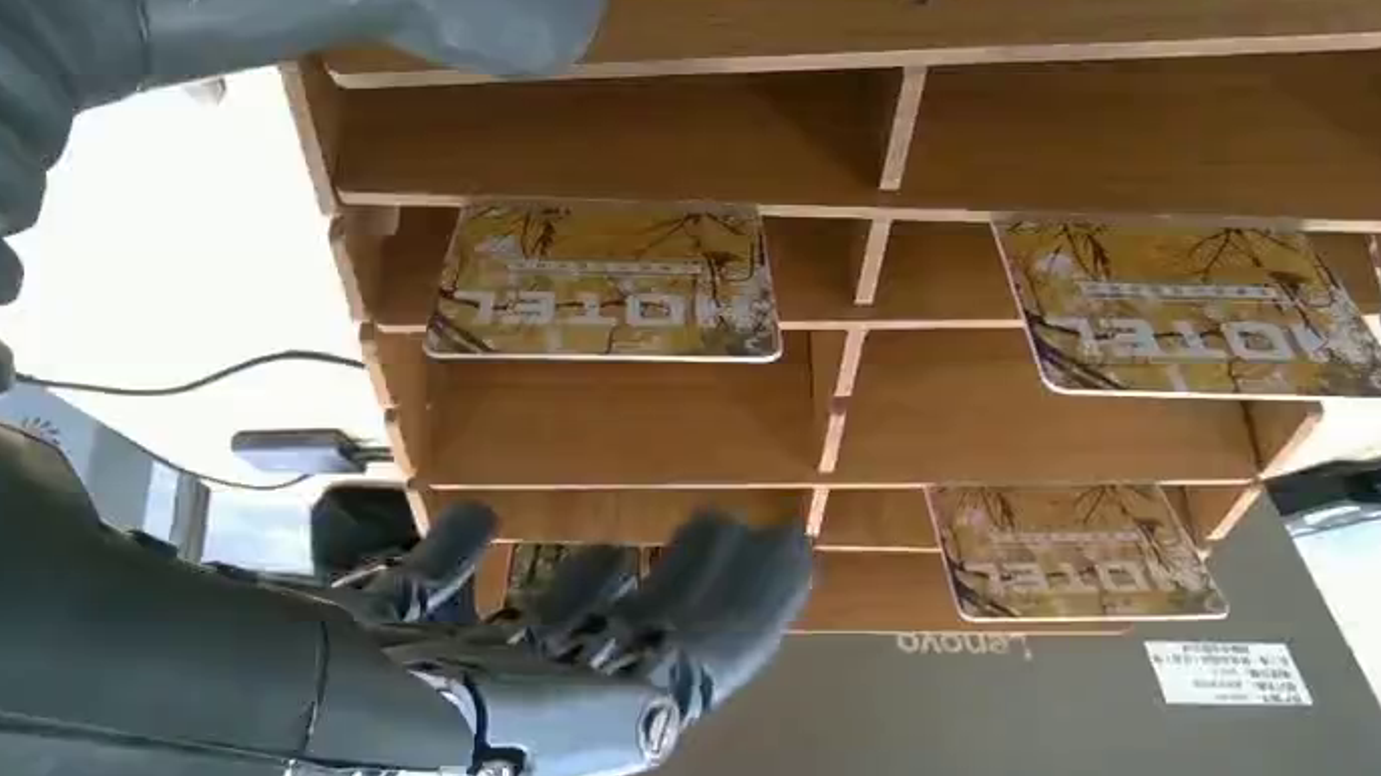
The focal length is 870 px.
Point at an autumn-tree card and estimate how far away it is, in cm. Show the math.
Location: (1080, 553)
Opposite edges: (943, 552), (1199, 552)
Apparent size = 1199 - 943 = 256 px
Real size ≈ 5.5 cm
Distance from the camera = focal length × real size / apparent size = 870 × 5.5 / 256 = 18.7 cm
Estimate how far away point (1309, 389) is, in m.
0.130
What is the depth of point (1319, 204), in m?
0.152
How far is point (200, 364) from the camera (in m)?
0.437
